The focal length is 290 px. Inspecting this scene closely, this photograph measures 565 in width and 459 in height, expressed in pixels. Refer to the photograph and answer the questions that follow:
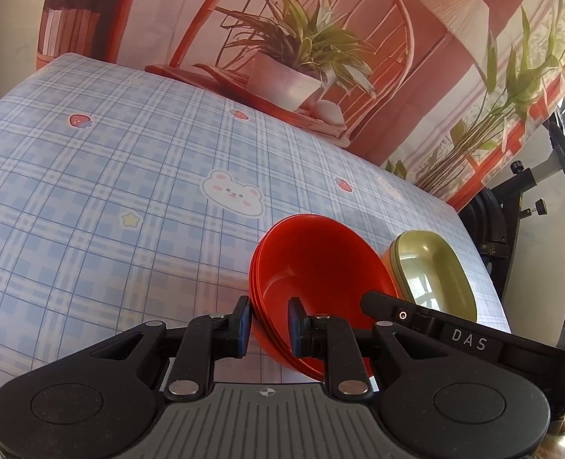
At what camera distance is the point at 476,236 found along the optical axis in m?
0.87

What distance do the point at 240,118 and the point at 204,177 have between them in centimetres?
15.8

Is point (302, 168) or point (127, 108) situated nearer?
point (127, 108)

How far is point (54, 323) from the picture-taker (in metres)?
0.13

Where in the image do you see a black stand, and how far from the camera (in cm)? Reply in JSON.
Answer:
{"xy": [504, 225], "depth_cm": 77.6}

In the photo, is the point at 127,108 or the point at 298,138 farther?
the point at 298,138

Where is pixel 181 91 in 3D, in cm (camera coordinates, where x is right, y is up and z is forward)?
(-14.8, 20.7, 37.5)

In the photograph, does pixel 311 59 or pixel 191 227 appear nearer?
pixel 191 227

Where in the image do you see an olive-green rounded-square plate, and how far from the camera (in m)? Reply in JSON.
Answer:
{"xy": [435, 271], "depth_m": 0.368}

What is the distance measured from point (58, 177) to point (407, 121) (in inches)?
26.93

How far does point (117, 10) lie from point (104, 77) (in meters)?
0.18

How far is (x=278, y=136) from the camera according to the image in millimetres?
421

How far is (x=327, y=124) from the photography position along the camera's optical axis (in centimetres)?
60.9

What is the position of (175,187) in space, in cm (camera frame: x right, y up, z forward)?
(-10.2, 4.1, 25.9)

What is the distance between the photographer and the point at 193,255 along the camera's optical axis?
225 millimetres

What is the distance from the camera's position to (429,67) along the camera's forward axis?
48.9 centimetres

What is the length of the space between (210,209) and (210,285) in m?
0.08

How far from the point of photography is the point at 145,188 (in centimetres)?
23.9

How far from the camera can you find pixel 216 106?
0.39 metres
